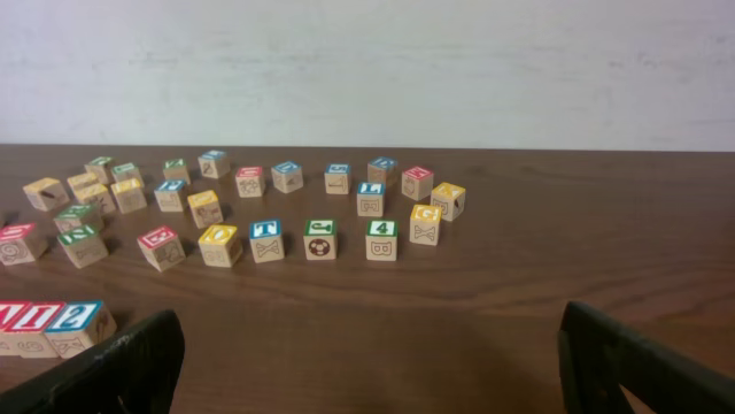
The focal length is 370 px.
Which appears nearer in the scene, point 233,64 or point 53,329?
point 53,329

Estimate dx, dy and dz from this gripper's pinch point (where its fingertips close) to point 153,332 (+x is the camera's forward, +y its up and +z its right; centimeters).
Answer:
(-1.3, 0.7, -4.6)

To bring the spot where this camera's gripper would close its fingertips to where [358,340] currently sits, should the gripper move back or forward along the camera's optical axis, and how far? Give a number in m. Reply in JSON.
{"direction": "forward", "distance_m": 0.197}

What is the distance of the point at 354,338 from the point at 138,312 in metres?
0.19

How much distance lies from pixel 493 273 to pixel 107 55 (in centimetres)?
64.8

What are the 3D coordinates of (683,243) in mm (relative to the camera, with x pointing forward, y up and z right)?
(383, -39, 332)

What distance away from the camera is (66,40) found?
57.6 centimetres

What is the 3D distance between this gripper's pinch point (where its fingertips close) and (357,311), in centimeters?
23.0

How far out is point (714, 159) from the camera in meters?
0.55

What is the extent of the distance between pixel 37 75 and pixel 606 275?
85.8cm

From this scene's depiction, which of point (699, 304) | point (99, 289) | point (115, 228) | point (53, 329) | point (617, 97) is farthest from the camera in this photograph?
point (617, 97)

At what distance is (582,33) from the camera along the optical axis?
0.51 meters

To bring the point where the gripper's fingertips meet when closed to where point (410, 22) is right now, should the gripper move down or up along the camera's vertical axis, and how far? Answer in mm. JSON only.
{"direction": "up", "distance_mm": 290}

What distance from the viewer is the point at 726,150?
0.57 meters

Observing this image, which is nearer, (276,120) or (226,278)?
(226,278)

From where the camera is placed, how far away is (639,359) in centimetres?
6.8

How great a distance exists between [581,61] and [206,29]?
0.55 metres

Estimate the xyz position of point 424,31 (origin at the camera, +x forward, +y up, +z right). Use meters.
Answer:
(0.523, 0.245, 0.085)

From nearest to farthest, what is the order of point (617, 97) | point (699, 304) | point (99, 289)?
point (699, 304), point (99, 289), point (617, 97)

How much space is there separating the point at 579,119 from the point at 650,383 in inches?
23.46

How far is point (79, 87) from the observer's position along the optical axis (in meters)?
0.61

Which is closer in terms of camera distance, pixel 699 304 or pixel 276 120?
pixel 699 304

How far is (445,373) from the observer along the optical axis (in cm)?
26.5

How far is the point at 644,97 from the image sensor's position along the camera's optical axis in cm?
54.1

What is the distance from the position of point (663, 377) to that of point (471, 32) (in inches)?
21.26

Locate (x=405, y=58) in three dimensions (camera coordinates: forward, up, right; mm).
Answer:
(544, 215, 62)

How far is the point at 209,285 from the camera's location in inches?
13.77
